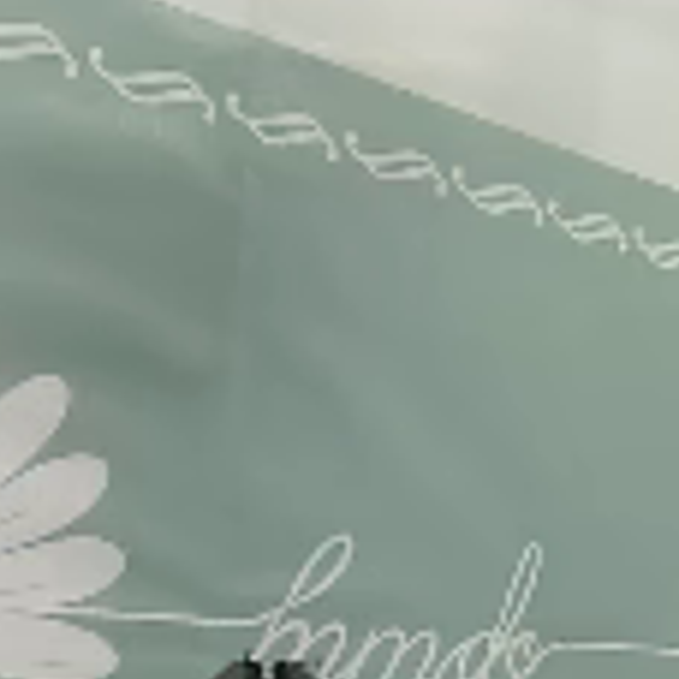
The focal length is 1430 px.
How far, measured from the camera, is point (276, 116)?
337mm

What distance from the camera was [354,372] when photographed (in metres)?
0.34

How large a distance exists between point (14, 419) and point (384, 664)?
0.11 meters

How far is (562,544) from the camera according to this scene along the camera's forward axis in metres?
0.38

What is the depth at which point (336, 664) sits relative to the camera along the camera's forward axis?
0.33 metres

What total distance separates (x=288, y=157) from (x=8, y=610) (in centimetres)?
12.4

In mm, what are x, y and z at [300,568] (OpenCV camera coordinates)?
(-9, 53, 330)

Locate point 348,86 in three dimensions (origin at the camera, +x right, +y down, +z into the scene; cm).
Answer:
(0.2, -6.0, 35.1)

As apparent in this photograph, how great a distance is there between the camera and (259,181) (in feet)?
1.09

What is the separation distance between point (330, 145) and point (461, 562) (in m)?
0.11

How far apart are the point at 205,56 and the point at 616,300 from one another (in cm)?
14.2

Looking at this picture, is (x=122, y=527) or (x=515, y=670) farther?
(x=515, y=670)

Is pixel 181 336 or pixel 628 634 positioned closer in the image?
pixel 181 336

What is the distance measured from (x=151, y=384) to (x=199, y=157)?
0.171 feet

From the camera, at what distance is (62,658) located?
290 mm

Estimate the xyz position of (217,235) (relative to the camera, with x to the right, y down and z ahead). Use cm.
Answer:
(-2.7, -2.3, 32.4)

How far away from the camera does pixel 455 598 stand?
35.9cm

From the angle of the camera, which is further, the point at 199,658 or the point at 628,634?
the point at 628,634

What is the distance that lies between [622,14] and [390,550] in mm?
169

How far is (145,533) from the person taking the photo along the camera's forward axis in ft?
1.00

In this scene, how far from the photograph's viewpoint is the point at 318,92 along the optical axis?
0.34m
